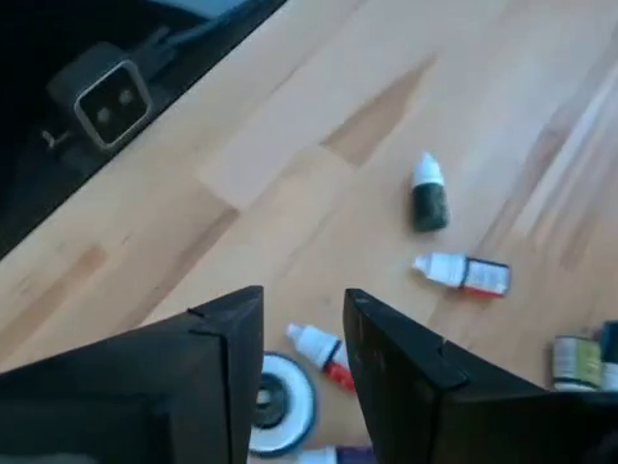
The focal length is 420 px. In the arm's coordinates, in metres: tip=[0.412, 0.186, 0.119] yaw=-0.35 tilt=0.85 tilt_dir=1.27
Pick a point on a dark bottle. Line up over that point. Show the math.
Dark bottle: pixel (430, 195)
Spot straight below the gripper: (302, 375)
Error right in the image ~ 0.077 m
Error up in the image ~ 0.099 m
Image right, in the arm's axes = (cos(yaw), sin(yaw)) = (cos(-0.35), sin(-0.35)) = (0.939, -0.343)
Image up, in the arm's axes = (-sin(yaw), cos(yaw)) = (0.343, 0.939)
Move = error right * image right + error up * image up = 0.077 * (0.939, -0.343) + 0.099 * (0.343, 0.939) = (0.106, 0.067) m
Goal = tip + move = (0.412, 0.186) + (0.106, 0.067) = (0.518, 0.253) m
Length of the move = sqrt(0.106**2 + 0.067**2) = 0.125 m
Lined up before the move (within 0.02 m)? 0.125 >= 0.02, so no
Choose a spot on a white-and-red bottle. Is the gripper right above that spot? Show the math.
White-and-red bottle: pixel (319, 353)
Spot straight below the gripper: (302, 375)
Error right in the image ~ 0.009 m
Error up in the image ~ 0.011 m
Image right, in the arm's axes = (cos(yaw), sin(yaw)) = (cos(-0.35), sin(-0.35)) = (0.939, -0.343)
Image up, in the arm's axes = (-sin(yaw), cos(yaw)) = (0.343, 0.939)
Move = error right * image right + error up * image up = 0.009 * (0.939, -0.343) + 0.011 * (0.343, 0.939) = (0.012, 0.007) m
Goal = tip + move = (0.412, 0.186) + (0.012, 0.007) = (0.424, 0.193) m
Length of the move = sqrt(0.012**2 + 0.007**2) = 0.014 m
Lined up (within 0.02 m)? 0.014 < 0.02, so yes
